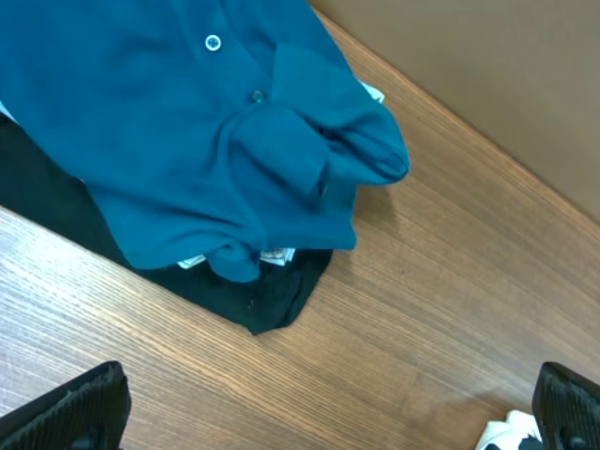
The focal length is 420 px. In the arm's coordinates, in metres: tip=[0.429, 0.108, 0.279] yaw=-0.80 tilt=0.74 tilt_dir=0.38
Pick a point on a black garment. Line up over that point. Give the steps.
Black garment: at (1, 167)
Spot straight below the gripper: (221, 339)
Gap right in the image: about -0.176 m
Gap up in the image: about 0.128 m
Image right, in the arm's axes = (cos(yaw), sin(yaw)) = (cos(-0.80), sin(-0.80)) = (0.697, -0.717)
Image up, in the arm's axes = (-sin(yaw), cos(yaw)) = (0.717, 0.697)
Move = gap right * image right + gap up * image up = -0.176 * (0.697, -0.717) + 0.128 * (0.717, 0.697) = (-0.031, 0.215) m
New position = tip + move = (0.429, 0.108) + (-0.031, 0.215) = (0.398, 0.323) m
Length of the move = sqrt((-0.031)^2 + 0.215^2) = 0.217 m
Lined up to begin with (within 0.02 m)? 0.217 >= 0.02, so no
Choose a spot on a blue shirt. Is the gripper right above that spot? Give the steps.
Blue shirt: at (195, 103)
Spot straight below the gripper: (221, 339)
Gap right in the image: about -0.038 m
Gap up in the image: about 0.161 m
Image right, in the arm's axes = (cos(yaw), sin(yaw)) = (cos(-0.80), sin(-0.80)) = (0.697, -0.717)
Image up, in the arm's axes = (-sin(yaw), cos(yaw)) = (0.717, 0.697)
Move = gap right * image right + gap up * image up = -0.038 * (0.697, -0.717) + 0.161 * (0.717, 0.697) = (0.089, 0.139) m
New position = tip + move = (0.429, 0.108) + (0.089, 0.139) = (0.518, 0.247) m
Length of the move = sqrt(0.089^2 + 0.139^2) = 0.165 m
Lined up (within 0.02 m)? 0.165 >= 0.02, so no
